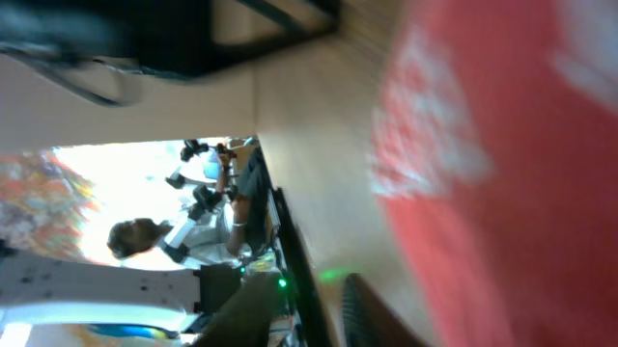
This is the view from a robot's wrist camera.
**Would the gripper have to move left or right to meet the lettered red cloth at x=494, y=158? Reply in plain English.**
The lettered red cloth at x=494, y=158? right.

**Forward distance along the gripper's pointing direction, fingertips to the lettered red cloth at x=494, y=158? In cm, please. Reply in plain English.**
4.3 cm.

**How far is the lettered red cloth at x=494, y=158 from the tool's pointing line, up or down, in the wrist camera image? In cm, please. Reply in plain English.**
That's 2.5 cm up, gripper frame.

